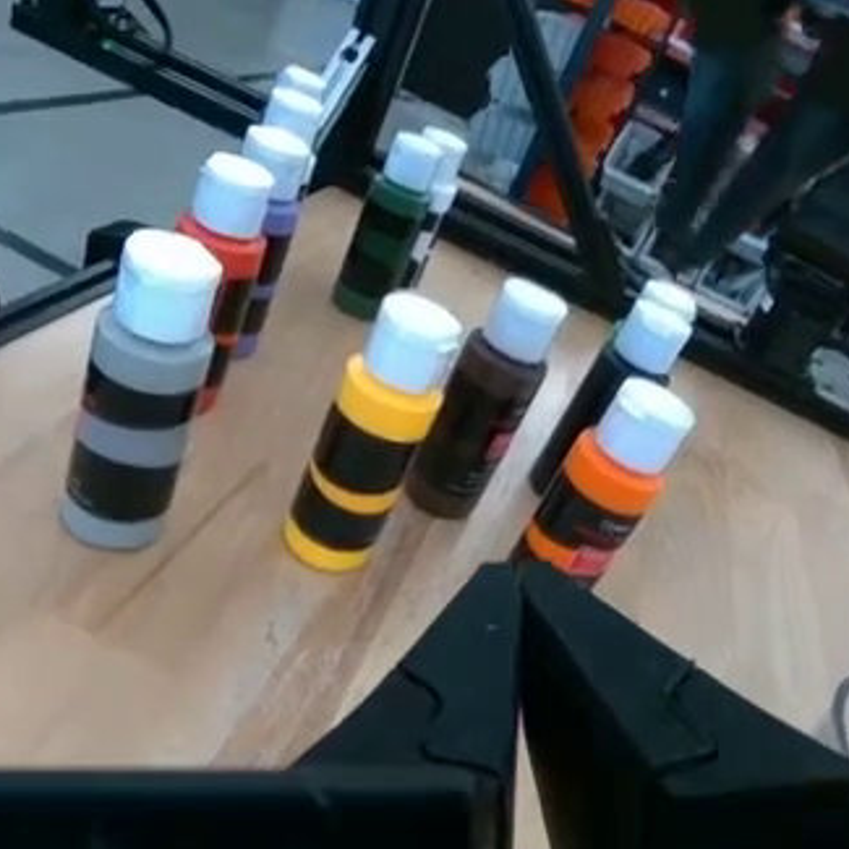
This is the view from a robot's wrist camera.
Give me the range from the camera to the green bottle near (400, 197). No need to be exact.
Answer:
0.45 metres
